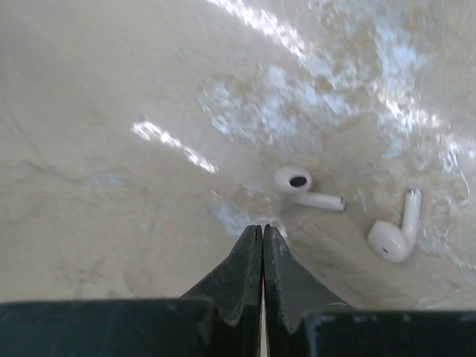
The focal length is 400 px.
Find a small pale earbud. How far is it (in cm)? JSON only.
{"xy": [394, 243], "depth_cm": 15.6}
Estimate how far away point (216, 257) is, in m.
0.189
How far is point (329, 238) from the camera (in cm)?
17.5
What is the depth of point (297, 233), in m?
0.178
